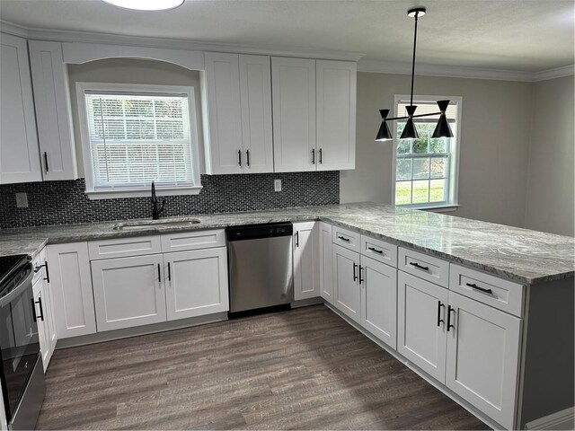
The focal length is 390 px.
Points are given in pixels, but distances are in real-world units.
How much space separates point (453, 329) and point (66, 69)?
337 cm

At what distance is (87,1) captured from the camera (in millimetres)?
2381

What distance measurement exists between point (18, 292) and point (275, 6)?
2.26 metres

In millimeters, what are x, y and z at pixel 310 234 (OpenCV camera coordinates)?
(212, 178, 3572)

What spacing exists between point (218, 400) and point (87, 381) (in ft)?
3.07

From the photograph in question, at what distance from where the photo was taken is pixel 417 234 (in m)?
2.57

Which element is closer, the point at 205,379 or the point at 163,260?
the point at 205,379

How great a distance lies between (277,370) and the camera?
2619 millimetres

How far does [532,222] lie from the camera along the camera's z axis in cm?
528

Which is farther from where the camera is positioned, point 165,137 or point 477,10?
point 165,137

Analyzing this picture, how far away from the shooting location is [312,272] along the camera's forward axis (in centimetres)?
364

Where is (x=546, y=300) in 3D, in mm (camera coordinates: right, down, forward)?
(1164, 381, 1737)

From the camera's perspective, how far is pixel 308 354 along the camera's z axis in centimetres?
283

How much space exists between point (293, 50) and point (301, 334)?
2545 mm

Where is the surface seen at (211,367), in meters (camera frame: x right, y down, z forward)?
(-0.53, 1.05, 2.68)

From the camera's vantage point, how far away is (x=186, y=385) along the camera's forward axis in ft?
8.12

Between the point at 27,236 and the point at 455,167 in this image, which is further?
the point at 455,167

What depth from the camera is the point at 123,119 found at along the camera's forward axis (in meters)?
3.45

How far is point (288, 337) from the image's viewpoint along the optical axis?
3096mm

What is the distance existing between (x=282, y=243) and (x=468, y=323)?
179cm

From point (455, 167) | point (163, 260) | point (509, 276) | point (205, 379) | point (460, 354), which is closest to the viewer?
point (509, 276)

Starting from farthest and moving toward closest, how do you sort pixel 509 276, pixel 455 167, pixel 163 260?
pixel 455 167 > pixel 163 260 > pixel 509 276

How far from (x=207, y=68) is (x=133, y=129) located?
87 centimetres
